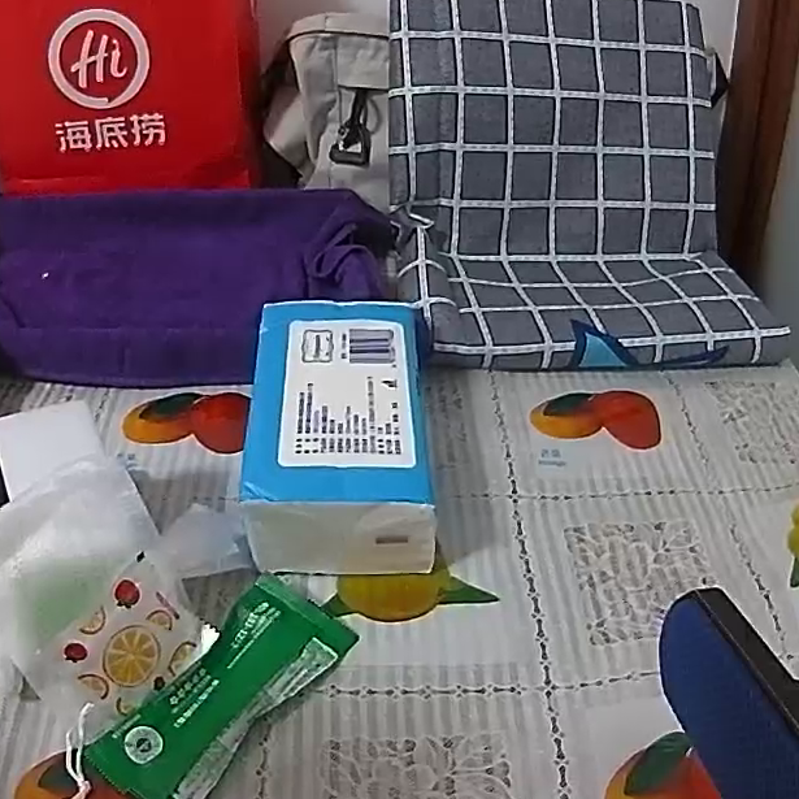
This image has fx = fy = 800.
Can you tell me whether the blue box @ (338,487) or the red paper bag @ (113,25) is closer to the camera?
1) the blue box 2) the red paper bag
1
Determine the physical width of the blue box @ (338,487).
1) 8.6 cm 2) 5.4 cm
1
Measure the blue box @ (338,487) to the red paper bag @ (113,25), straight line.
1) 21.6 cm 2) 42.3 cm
2
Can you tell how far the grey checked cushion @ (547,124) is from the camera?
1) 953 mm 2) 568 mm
2
